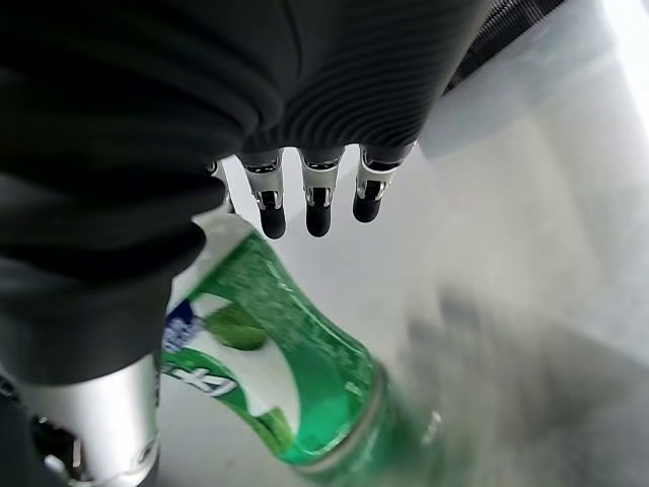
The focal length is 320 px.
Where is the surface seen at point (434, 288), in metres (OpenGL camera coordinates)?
(0.064, -0.015, -0.165)

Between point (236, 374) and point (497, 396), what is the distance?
0.089 m

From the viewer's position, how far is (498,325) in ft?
0.416

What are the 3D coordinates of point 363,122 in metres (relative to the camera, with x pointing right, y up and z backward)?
(0.013, 0.033, -0.078)

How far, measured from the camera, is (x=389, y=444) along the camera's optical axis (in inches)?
4.61

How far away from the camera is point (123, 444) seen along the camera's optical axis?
65 mm

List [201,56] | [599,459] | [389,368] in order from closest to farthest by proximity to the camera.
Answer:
[201,56] → [599,459] → [389,368]

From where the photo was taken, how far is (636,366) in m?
0.089

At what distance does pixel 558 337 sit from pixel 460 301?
4.1 cm

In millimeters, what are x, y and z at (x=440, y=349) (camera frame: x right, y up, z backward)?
(56, -38, -137)

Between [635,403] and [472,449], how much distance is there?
4.7 centimetres

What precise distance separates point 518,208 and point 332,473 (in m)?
0.148

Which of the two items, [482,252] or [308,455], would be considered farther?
[482,252]

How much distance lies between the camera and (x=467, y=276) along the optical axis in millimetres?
154

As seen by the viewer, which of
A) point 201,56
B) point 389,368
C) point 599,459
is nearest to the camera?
point 201,56

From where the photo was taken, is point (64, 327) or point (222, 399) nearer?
point (64, 327)

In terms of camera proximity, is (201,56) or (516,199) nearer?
(201,56)

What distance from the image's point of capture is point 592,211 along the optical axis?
0.426 ft

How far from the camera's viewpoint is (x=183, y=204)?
0.056m

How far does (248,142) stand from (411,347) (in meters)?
0.114

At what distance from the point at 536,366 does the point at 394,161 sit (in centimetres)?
8.4

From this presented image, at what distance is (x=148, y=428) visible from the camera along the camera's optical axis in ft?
0.233

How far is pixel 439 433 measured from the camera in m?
0.117
